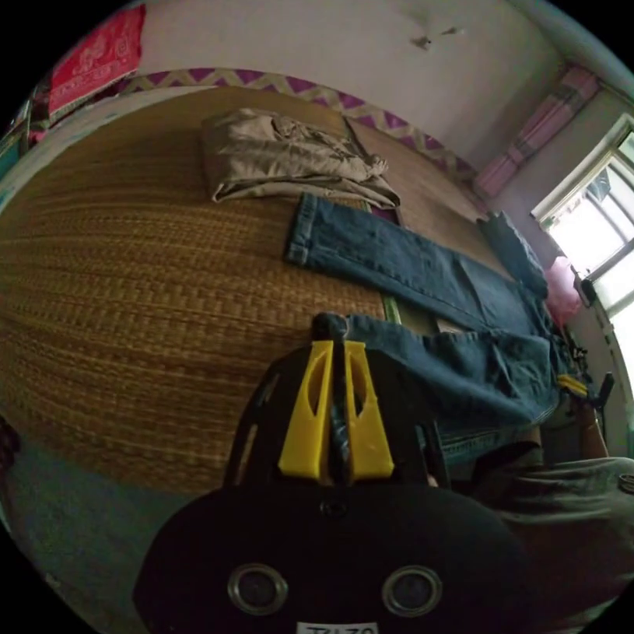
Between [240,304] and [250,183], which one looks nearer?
[240,304]

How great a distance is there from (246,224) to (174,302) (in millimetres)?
166

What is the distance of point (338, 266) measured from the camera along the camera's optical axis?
0.33 meters

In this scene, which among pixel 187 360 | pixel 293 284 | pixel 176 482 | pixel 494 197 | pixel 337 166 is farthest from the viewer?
pixel 494 197

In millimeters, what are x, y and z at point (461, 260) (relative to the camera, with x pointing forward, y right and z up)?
(534, 407, 170)

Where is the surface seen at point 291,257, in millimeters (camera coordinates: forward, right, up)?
(306, -37, 83)

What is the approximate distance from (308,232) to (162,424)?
12.68 inches

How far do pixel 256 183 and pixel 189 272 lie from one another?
0.21m

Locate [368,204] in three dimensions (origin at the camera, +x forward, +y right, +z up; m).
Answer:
(0.507, 0.122, 0.286)

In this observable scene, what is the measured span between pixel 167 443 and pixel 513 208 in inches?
102.66

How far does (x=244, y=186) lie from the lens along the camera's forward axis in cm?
34.5

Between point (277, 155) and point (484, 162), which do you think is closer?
point (277, 155)

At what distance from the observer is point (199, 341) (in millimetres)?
217

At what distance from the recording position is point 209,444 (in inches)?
6.68

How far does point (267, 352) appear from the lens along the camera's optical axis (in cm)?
23.4

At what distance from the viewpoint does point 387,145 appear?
1176 mm

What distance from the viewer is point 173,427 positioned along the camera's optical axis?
167 mm

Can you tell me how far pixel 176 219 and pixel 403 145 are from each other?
2055 mm

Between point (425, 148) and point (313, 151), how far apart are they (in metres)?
2.09

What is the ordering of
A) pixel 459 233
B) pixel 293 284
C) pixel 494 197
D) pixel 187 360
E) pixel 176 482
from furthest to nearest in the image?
pixel 494 197, pixel 459 233, pixel 293 284, pixel 187 360, pixel 176 482

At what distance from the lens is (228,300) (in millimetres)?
252

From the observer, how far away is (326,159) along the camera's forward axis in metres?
0.39

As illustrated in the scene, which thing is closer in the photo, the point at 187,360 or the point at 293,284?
the point at 187,360
